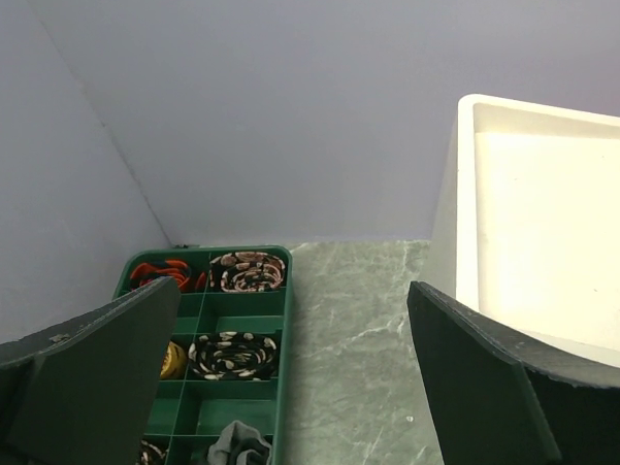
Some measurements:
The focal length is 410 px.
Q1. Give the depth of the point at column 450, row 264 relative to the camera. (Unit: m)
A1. 0.305 m.

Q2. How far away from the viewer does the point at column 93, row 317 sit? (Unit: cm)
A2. 10.2 cm.

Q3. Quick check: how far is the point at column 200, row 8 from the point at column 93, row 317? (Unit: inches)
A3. 15.8 in.

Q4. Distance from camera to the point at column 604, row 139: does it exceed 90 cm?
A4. No.

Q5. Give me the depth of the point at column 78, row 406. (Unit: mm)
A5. 85 mm.

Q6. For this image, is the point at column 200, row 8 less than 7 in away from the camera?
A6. No.

